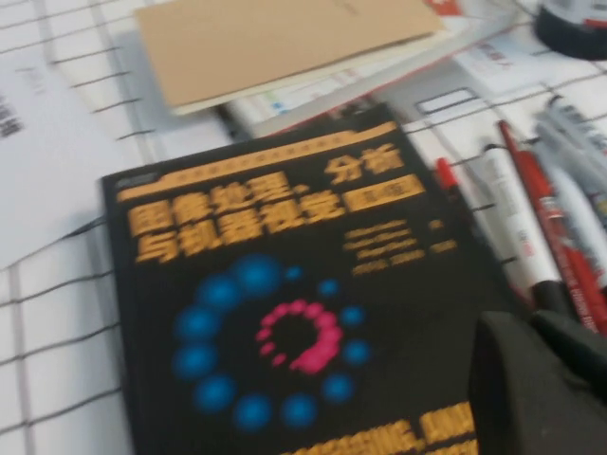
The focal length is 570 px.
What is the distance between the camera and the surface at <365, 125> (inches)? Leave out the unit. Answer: 14.0
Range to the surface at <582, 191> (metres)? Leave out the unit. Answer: 0.331
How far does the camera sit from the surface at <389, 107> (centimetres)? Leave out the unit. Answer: 36.3
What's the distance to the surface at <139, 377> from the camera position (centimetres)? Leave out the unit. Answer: 26.6
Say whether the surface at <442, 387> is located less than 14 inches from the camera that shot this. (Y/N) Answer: Y.
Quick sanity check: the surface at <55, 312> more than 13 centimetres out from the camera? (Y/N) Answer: Y.
